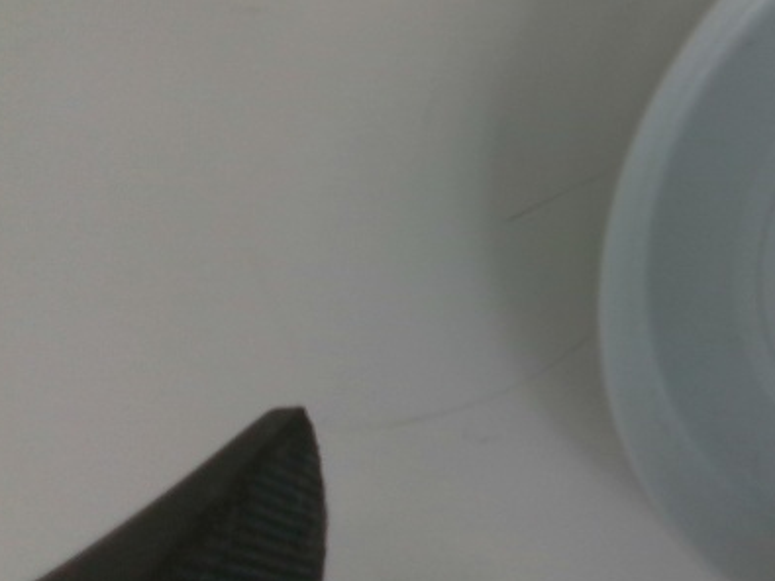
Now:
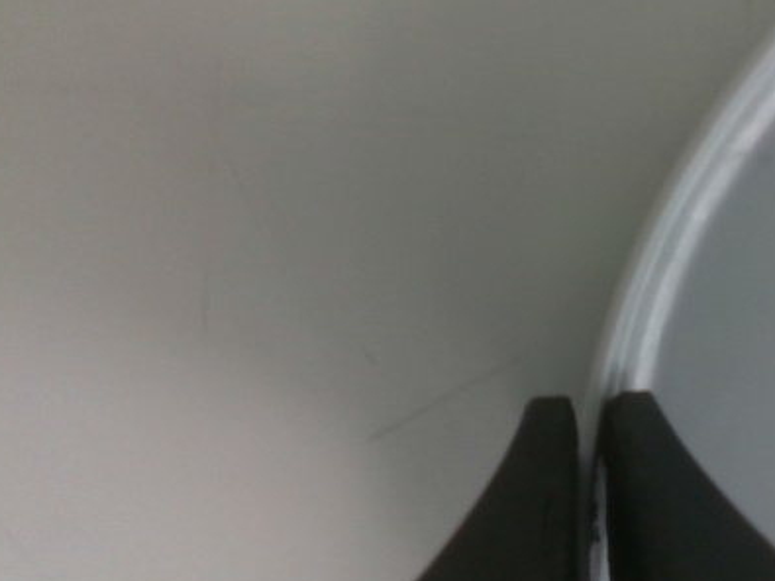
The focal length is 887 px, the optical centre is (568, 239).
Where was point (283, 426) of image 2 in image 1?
[455, 214]
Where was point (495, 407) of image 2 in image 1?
[580, 214]
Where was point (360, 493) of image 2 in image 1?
[493, 266]
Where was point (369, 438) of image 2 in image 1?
[505, 228]
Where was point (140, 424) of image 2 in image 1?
[373, 204]
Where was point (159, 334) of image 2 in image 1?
[396, 146]
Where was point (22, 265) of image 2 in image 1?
[329, 95]
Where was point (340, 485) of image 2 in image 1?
[482, 259]
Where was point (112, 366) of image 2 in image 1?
[365, 163]
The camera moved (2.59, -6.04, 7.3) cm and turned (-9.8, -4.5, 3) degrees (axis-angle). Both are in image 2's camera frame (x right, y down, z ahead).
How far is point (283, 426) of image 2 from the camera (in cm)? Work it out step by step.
Same point in image 1: (455, 214)
Lens distortion: small
Corrected for the turn = (455, 214) rotated by (9.8, 4.5, -3) degrees = (519, 65)
Parallax in y = 65 − 426 = -361 px
Pixels from centre = 65 − 239 = -174 px
Depth = (focal length × move down − pixels from centre × move ahead) / parallax = (887 × (-6.04) − (-174) × 7.3) / (-361) = (-5357.48 − (-1270.2)) / (-361) = -4087.28 / (-361) = 11.3 cm
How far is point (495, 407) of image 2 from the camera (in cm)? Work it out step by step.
Same point in image 1: (580, 214)
Lens distortion: small
Corrected for the turn = (580, 214) rotated by (9.8, 4.5, -3) degrees = (646, 57)
Parallax in y = 57 − 407 = -350 px
Pixels from centre = 57 − 239 = -182 px
Depth = (focal length × move down − pixels from centre × move ahead) / parallax = (887 × (-6.04) − (-182) × 7.3) / (-350) = (-5357.48 − (-1328.6)) / (-350) = -4028.88 / (-350) = 11.5 cm
